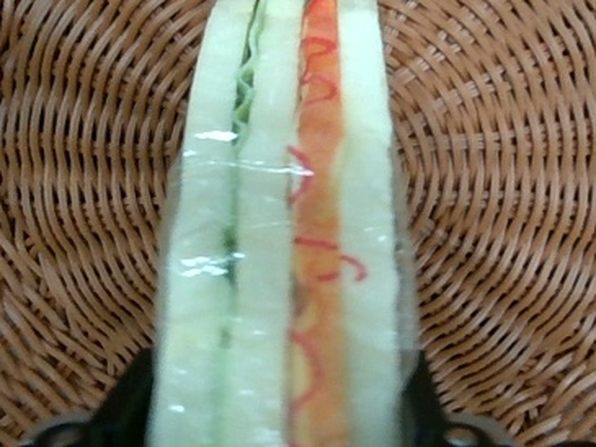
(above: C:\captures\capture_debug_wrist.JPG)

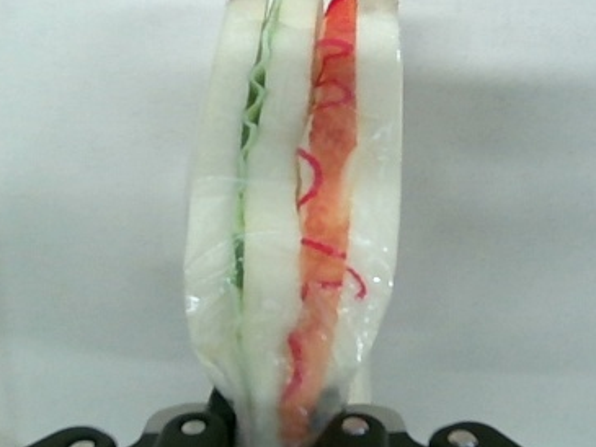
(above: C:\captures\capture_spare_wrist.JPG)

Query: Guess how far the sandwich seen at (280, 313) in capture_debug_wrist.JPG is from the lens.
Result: Roughly 14.2 cm from the viewpoint.
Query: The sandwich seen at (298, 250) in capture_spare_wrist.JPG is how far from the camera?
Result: 12.6 cm from the camera.
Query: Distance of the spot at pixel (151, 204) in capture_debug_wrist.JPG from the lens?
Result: It's about 21.7 cm away.
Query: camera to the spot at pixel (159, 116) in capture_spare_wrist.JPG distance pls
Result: I'd estimate 25.3 cm.
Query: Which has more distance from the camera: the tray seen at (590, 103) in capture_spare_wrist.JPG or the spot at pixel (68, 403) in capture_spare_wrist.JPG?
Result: That would be the spot at pixel (68, 403) in capture_spare_wrist.JPG.
